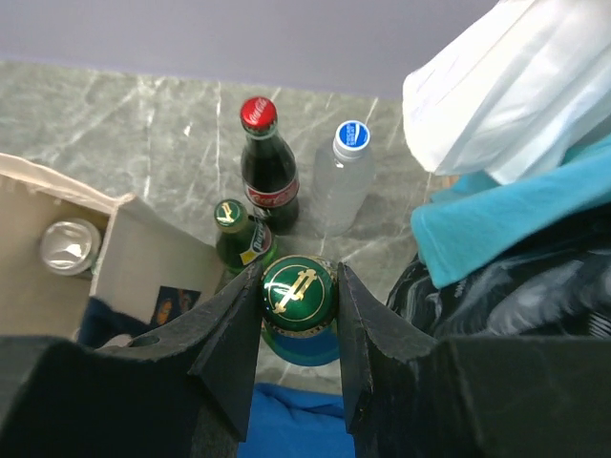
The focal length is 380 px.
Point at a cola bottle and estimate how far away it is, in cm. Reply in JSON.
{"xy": [270, 178], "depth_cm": 35.1}
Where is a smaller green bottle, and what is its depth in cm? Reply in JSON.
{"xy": [244, 240], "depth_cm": 36.0}
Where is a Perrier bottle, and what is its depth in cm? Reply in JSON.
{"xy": [298, 283], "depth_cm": 12.3}
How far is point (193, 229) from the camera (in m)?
0.51
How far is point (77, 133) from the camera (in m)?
0.54
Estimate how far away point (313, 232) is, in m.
0.51
